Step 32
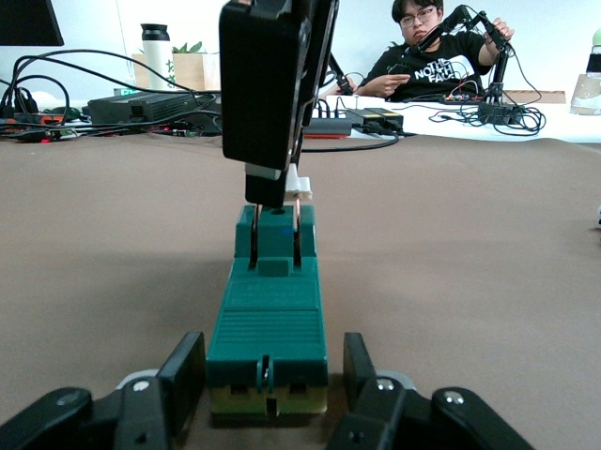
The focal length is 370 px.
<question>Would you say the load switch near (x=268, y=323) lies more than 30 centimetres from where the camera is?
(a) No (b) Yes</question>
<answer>(a)</answer>
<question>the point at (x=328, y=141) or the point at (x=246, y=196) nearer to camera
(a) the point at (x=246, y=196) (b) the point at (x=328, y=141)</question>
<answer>(a)</answer>
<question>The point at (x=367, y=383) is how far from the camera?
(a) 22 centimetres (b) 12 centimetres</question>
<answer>(b)</answer>
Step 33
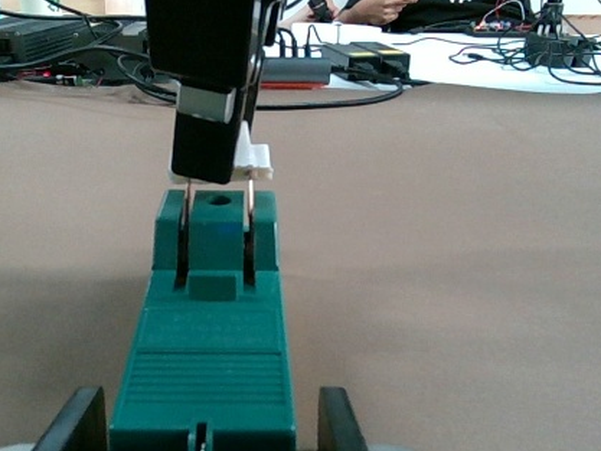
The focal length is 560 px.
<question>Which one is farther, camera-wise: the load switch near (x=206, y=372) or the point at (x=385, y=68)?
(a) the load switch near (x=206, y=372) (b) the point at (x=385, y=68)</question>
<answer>(b)</answer>
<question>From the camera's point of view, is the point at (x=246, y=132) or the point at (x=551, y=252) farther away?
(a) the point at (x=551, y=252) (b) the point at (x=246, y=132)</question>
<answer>(a)</answer>
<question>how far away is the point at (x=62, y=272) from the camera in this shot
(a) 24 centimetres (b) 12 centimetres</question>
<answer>(a)</answer>
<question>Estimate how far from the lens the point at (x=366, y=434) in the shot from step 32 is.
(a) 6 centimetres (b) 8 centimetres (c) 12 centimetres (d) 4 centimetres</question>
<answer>(b)</answer>
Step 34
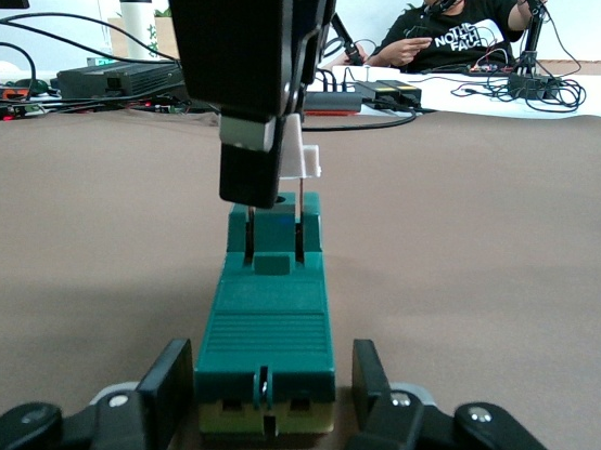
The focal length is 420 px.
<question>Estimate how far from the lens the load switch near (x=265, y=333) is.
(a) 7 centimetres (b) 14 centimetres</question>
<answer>(b)</answer>
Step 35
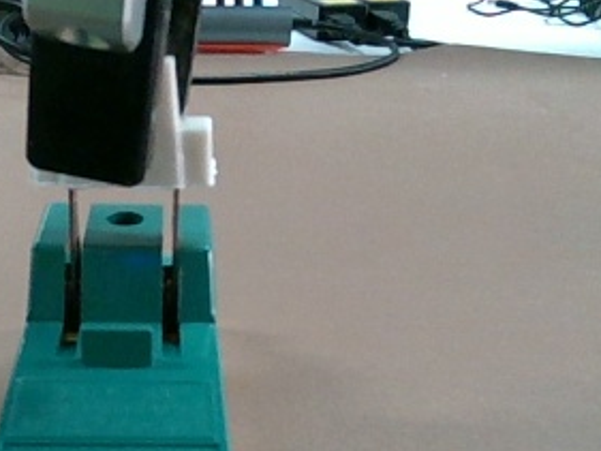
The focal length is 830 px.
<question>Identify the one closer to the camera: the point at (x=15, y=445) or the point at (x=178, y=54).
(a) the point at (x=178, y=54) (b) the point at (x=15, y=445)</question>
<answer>(b)</answer>
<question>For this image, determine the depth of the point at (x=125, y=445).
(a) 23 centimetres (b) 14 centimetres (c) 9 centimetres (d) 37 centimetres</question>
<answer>(b)</answer>
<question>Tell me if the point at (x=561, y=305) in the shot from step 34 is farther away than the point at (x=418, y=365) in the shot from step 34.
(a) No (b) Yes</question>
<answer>(b)</answer>
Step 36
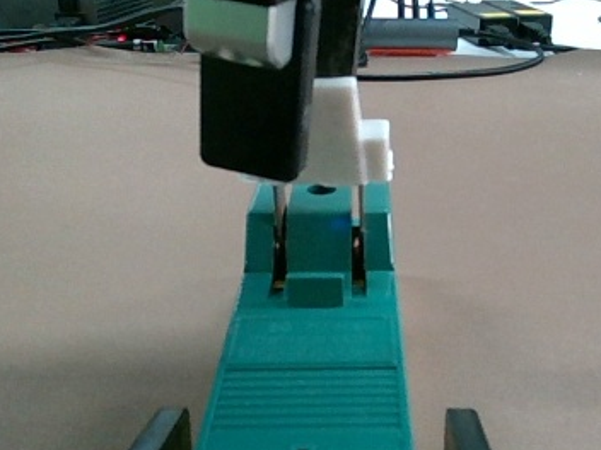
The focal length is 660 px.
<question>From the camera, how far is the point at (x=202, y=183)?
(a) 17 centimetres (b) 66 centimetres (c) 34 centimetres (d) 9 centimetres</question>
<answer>(c)</answer>
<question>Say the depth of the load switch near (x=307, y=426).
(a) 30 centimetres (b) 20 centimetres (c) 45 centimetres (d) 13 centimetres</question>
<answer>(d)</answer>
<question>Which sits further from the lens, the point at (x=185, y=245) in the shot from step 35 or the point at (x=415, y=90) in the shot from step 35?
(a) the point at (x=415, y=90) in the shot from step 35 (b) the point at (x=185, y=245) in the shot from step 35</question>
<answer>(a)</answer>
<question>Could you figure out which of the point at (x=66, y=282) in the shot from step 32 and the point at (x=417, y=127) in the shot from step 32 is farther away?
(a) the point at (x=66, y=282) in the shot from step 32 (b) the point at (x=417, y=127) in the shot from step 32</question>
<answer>(b)</answer>
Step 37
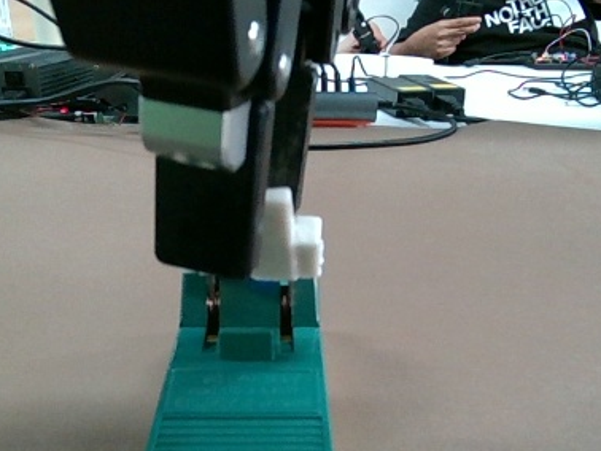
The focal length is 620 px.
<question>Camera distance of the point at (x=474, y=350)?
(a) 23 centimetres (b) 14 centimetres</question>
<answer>(a)</answer>
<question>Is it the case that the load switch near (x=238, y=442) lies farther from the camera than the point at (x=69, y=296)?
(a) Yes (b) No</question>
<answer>(b)</answer>
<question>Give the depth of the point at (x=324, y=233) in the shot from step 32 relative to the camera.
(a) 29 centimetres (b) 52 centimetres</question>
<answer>(a)</answer>
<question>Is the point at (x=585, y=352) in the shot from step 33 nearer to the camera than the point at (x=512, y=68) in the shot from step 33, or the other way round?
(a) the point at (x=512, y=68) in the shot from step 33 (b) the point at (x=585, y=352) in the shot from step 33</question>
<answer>(b)</answer>
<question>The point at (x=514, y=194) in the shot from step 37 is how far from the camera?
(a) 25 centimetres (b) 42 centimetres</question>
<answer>(b)</answer>
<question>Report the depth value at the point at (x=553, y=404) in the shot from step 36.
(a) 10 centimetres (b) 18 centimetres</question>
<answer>(b)</answer>
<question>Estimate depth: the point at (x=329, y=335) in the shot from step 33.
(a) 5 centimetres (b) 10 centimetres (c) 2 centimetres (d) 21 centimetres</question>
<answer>(d)</answer>
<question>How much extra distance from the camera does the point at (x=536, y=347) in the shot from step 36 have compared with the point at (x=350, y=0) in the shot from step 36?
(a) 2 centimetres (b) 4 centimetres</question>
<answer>(b)</answer>
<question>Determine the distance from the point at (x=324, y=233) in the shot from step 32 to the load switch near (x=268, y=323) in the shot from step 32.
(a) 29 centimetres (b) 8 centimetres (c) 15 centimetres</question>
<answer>(c)</answer>
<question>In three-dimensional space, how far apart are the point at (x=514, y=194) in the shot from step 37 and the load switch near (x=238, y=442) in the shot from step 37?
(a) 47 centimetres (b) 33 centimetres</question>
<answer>(b)</answer>
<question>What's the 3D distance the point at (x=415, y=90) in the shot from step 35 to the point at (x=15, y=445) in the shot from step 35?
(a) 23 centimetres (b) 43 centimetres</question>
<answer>(b)</answer>
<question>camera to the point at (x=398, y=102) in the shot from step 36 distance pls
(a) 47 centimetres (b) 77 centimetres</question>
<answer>(a)</answer>
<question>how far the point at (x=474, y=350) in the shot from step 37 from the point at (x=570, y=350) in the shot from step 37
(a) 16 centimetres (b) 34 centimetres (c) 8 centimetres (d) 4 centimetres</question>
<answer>(d)</answer>
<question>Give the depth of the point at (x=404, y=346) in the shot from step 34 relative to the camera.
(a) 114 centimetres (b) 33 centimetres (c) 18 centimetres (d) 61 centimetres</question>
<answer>(c)</answer>
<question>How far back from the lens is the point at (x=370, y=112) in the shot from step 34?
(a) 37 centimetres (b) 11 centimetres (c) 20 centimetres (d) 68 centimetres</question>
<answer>(d)</answer>
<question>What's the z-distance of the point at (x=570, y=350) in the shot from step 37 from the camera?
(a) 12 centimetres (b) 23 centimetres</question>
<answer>(b)</answer>
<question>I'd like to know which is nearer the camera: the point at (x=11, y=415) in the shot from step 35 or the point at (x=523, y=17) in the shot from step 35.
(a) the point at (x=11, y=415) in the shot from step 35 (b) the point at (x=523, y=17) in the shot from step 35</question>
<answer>(a)</answer>
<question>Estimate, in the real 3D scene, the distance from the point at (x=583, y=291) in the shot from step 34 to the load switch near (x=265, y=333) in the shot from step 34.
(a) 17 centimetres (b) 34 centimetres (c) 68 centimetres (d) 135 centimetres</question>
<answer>(a)</answer>
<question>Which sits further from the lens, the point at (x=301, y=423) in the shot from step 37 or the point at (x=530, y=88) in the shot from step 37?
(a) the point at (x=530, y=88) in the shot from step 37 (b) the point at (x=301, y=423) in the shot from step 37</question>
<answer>(a)</answer>
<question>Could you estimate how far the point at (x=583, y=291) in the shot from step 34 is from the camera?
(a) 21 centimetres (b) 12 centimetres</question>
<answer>(a)</answer>
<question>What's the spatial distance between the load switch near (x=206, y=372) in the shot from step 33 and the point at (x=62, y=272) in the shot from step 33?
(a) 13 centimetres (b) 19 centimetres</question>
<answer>(a)</answer>
